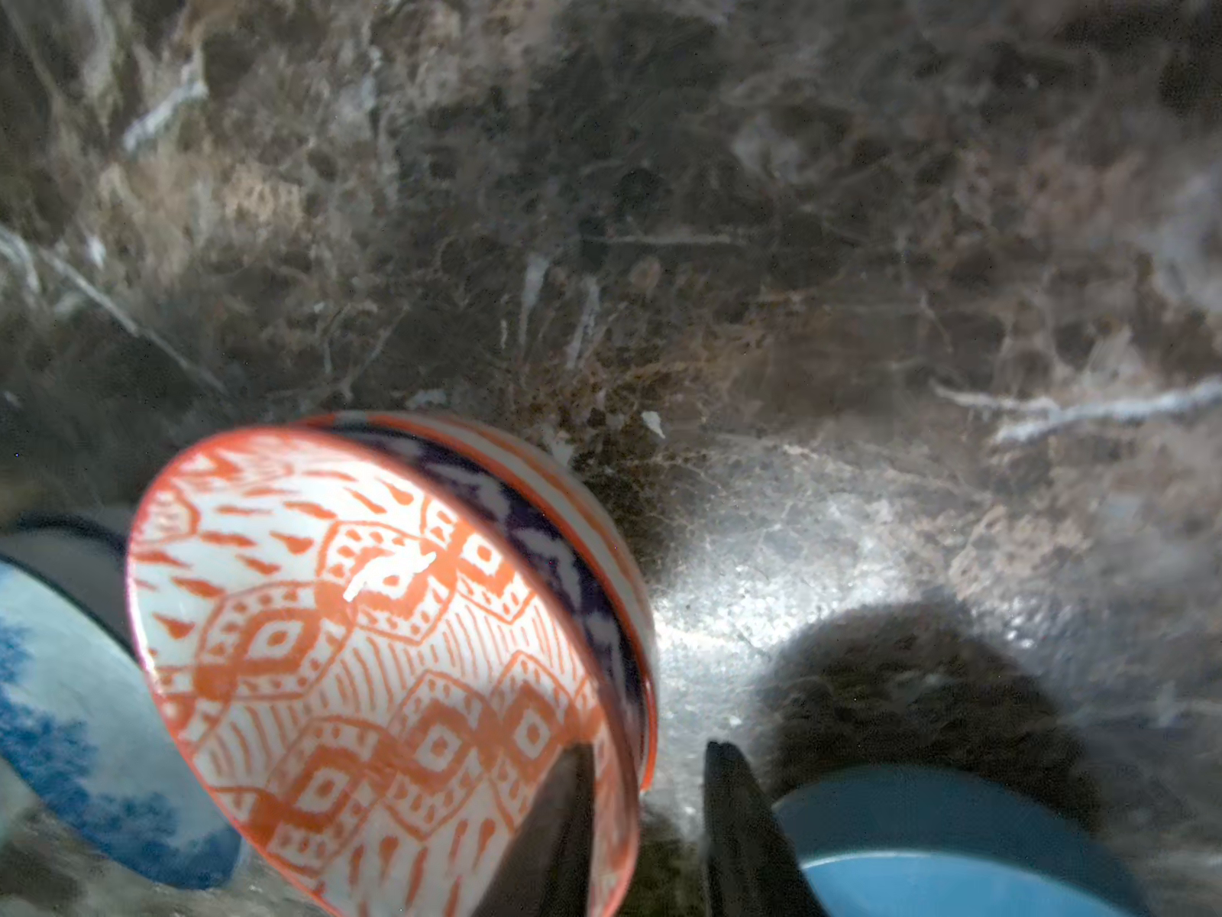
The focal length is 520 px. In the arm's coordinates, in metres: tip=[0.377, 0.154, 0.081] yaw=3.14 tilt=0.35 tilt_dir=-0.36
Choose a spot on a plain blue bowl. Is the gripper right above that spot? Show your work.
Plain blue bowl: pixel (911, 842)
Where the gripper would land: (644, 764)
Error right in the image ≈ 0.054 m
Error up in the image ≈ -0.032 m
Image right, in the arm's axes = (cos(yaw), sin(yaw)) = (cos(3.14), sin(3.14)) = (-1.000, 0.002)
Image up, in the arm's axes = (-sin(yaw), cos(yaw)) = (-0.002, -1.000)
Move = error right × image right + error up × image up = 0.054 × (-1.000, 0.002) + (-0.032) × (-0.002, -1.000) = (-0.054, 0.032) m
New position = tip + move = (0.377, 0.154) + (-0.054, 0.032) = (0.323, 0.186) m
Distance to move = √((-0.054)² + 0.032²) = 0.063 m
Lined up (within 0.02 m)? 0.063 ≥ 0.02, so no
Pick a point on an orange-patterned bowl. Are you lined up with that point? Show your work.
Orange-patterned bowl: pixel (305, 578)
Where the gripper would land: (644, 764)
Error right in the image ≈ -0.080 m
Error up in the image ≈ 0.020 m
Image right, in the arm's axes = (cos(yaw), sin(yaw)) = (cos(3.14), sin(3.14)) = (-1.000, 0.002)
Image up, in the arm's axes = (-sin(yaw), cos(yaw)) = (-0.002, -1.000)
Move = error right × image right + error up × image up = -0.080 × (-1.000, 0.002) + 0.020 × (-0.002, -1.000) = (0.080, -0.020) m
New position = tip + move = (0.377, 0.154) + (0.080, -0.020) = (0.457, 0.134) m
Distance to move = √(0.080² + (-0.020)²) = 0.082 m
Lined up (within 0.02 m)? 0.082 ≥ 0.02, so no
